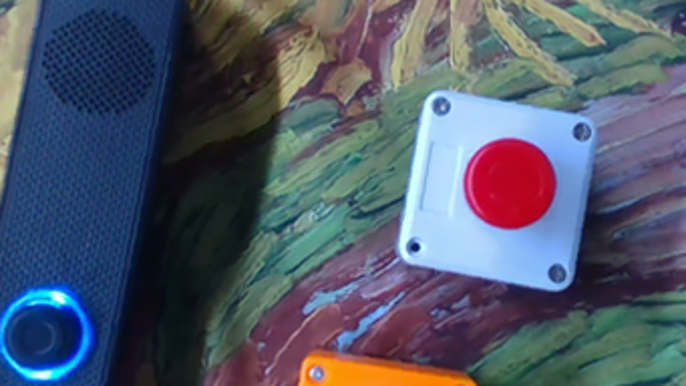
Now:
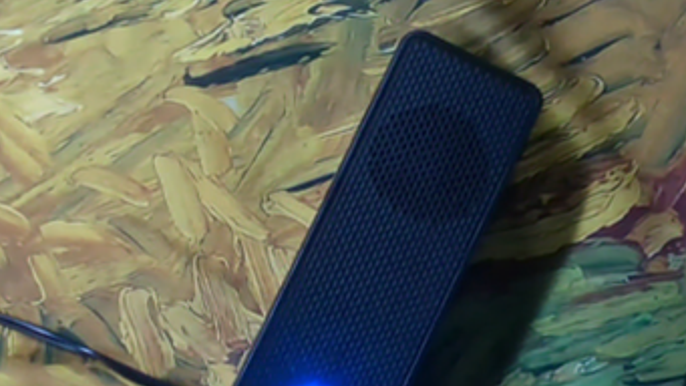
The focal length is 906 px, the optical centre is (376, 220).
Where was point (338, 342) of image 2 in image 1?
[61, 237]
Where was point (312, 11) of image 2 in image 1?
out of view
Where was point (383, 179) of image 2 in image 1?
[62, 88]
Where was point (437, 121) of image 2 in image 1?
[96, 26]
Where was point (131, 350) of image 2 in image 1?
out of view
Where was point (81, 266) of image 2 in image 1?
out of view
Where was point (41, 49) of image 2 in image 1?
out of view
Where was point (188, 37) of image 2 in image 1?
out of view
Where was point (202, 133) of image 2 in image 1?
out of view
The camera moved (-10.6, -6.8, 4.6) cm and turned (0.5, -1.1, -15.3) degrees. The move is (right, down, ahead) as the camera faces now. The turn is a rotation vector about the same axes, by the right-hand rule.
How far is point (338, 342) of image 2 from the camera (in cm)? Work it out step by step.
Match in image 1: (61, 237)
Lens distortion: small
With the camera's turn undone = (61, 237) rotated by (-0.5, 1.1, 15.3) degrees = (86, 164)
Shift in x = 86 − 338 = -252 px
Pixels from centre = 86 − 376 = -290 px
Depth = (focal length × move right − pixels from centre × move ahead) ÷ shift = (906 × (-10.6) − (-290) × 4.6) ÷ (-252) = (-9603.6 − (-1334)) ÷ (-252) = -8269.6 ÷ (-252) = 32.8 cm
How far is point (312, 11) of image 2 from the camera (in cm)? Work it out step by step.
Match in image 1: out of view, so can't triangulate
Depth by eye ≈ 39.0 cm
